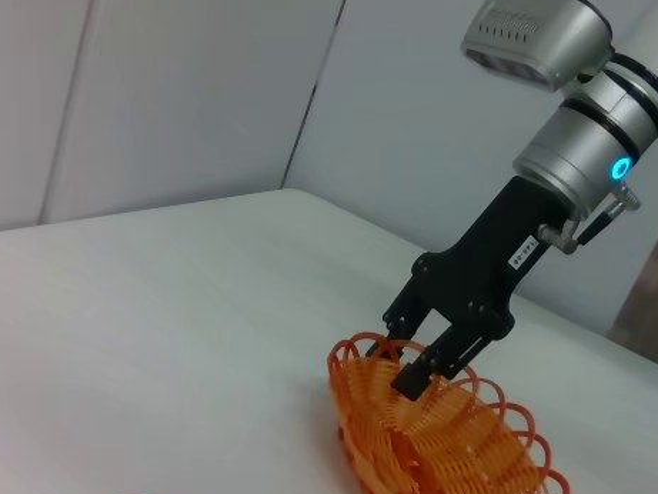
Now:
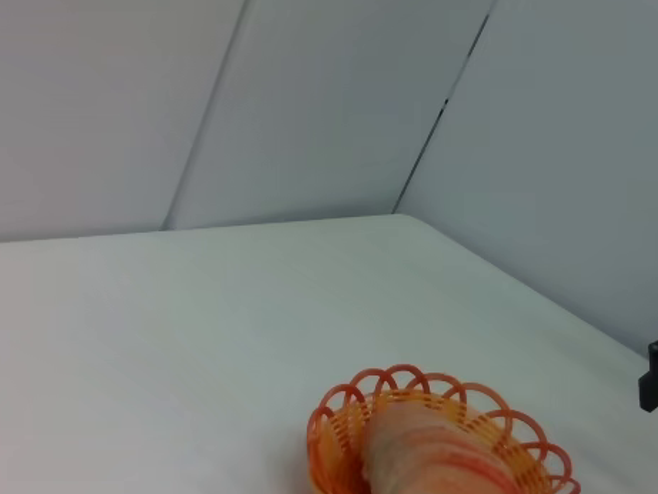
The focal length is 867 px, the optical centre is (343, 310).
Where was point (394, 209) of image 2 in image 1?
[282, 184]
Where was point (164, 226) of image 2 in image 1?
[40, 219]
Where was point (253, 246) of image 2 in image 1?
[135, 233]
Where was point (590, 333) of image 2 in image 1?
hidden
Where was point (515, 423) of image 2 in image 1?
hidden
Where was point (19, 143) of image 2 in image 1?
out of view
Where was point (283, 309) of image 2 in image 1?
[169, 291]
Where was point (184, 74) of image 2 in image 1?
[39, 65]
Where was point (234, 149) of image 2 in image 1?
[103, 137]
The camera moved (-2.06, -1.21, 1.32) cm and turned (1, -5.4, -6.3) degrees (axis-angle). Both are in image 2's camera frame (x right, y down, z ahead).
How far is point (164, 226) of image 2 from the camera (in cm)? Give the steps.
Match in image 1: (40, 219)
Lens distortion: small
With the camera's turn undone = (40, 219) rotated by (-1, 5.4, 6.3) degrees = (140, 209)
Shift in x = 140 - 164 = -24 px
Pixels from centre = 140 - 343 = -203 px
Depth = (focal length × move right - pixels from centre × move ahead) / shift = (867 × (-2.06) - (-203) × 1.32) / (-24) = (-1786.02 - (-267.96)) / (-24) = -1518.06 / (-24) = 63.3 cm
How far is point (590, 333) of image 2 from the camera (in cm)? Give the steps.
Match in image 1: hidden, so can't triangulate
Depth by eye ≈ 84.6 cm
